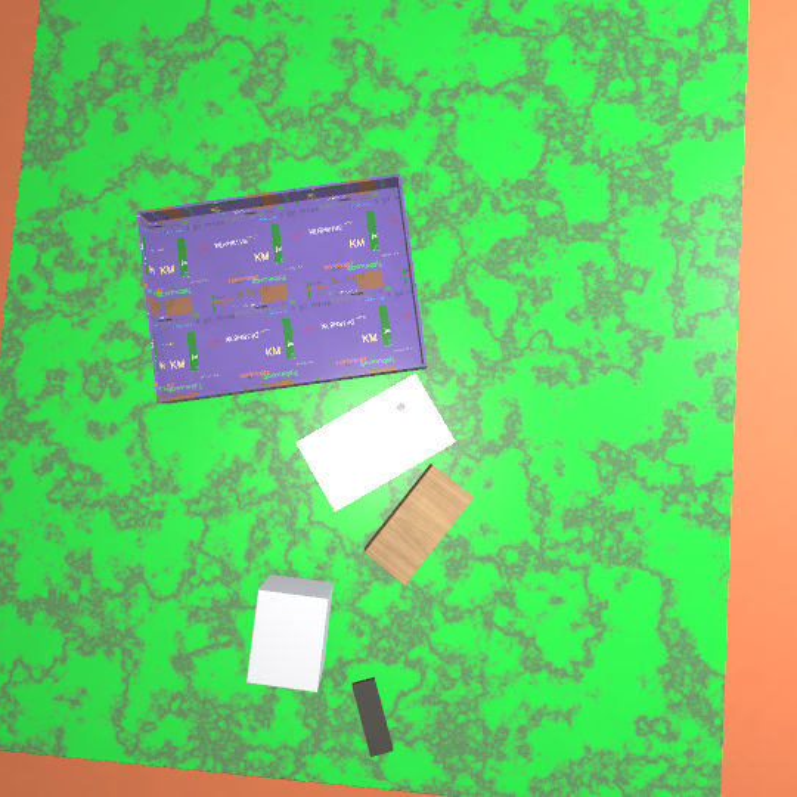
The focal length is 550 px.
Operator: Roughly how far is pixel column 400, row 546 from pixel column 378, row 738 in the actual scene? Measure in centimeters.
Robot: 25.3
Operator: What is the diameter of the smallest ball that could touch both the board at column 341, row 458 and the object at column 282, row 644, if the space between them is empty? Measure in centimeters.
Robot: 9.3
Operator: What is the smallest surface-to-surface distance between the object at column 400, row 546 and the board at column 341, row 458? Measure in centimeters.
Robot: 0.8
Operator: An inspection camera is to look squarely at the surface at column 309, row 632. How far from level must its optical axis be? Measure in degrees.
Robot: 90
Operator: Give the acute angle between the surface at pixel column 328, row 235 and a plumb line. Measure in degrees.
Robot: 90
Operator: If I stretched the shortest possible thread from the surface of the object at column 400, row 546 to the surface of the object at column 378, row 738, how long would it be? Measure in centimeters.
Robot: 13.2
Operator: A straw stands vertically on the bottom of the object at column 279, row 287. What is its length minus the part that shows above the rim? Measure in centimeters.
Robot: 3.1
